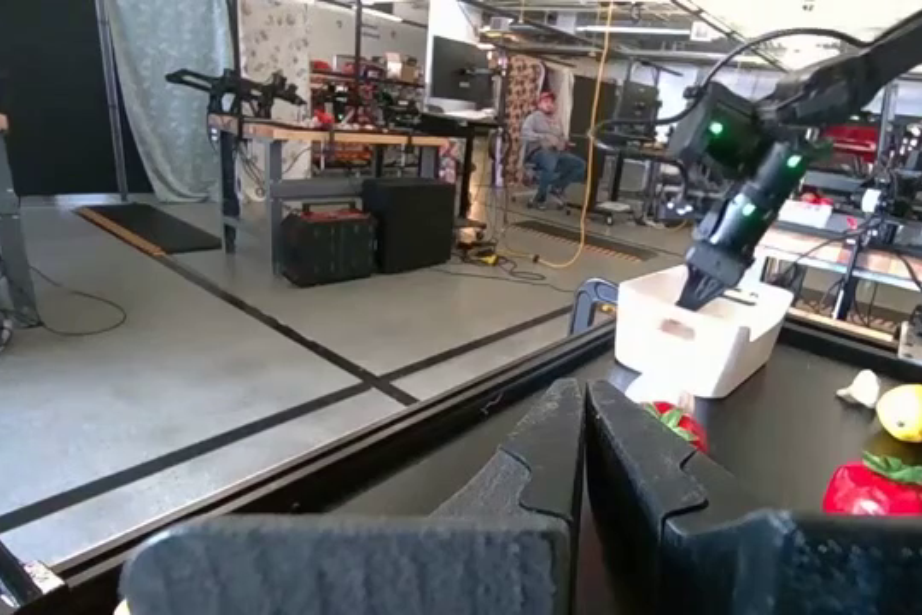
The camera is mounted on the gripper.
1. If the red tomato at x=880, y=486 stays put, which way does the white basket at x=706, y=347 go to reach it, right or left?
right
2. In the wrist camera image, which vertical direction is the red tomato at x=880, y=486 from the white basket at x=706, y=347? Reply with down or up.
down
3. Which way, closer to the camera or farther from it, must the white basket at x=706, y=347 be carried to arrive at the red tomato at x=880, y=486?
closer
